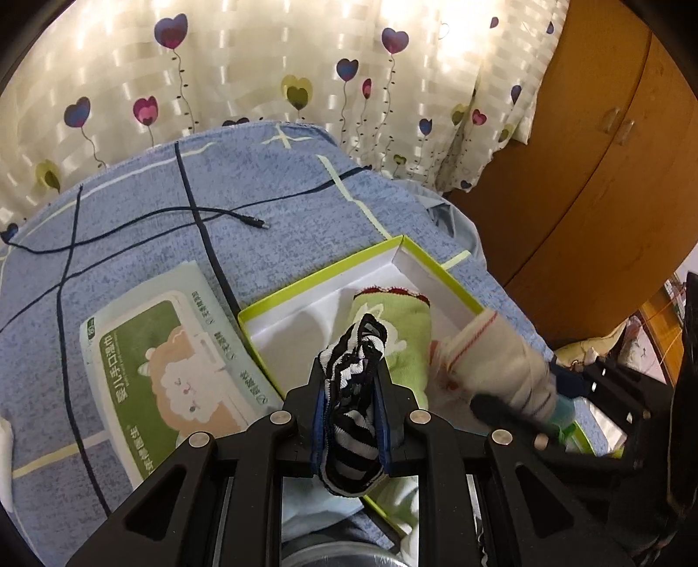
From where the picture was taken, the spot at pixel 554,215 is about 62.5 cm away.
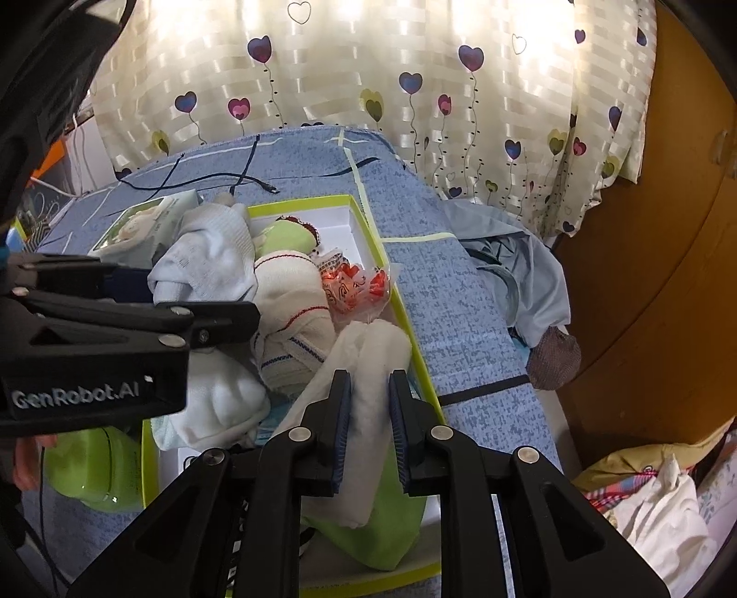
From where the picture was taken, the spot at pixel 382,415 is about 11.3 cm away.
